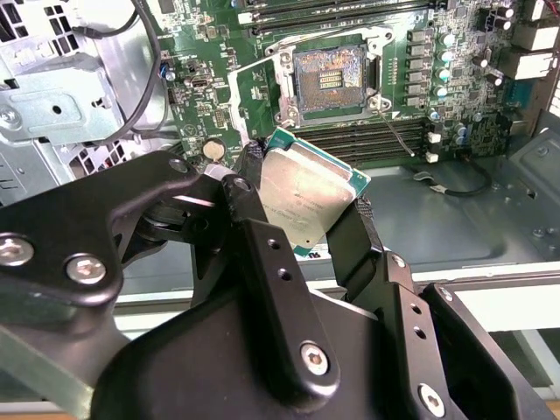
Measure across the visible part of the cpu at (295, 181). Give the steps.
Actual size ≈ 4.3 cm
Edge pixels: (262, 150), (337, 219)
Size in the image = √((337 − 262)² + (219 − 150)²) = 102 px
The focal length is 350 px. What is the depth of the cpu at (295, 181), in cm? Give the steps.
Depth = focal length × actual size / size in the image = 350 × 4.3 / 102 = 14.8 cm
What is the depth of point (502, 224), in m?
0.26
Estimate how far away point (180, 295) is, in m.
0.23
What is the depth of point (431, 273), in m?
0.22
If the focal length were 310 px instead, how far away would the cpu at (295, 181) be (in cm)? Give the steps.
Depth = focal length × actual size / size in the image = 310 × 4.3 / 102 = 13.1 cm
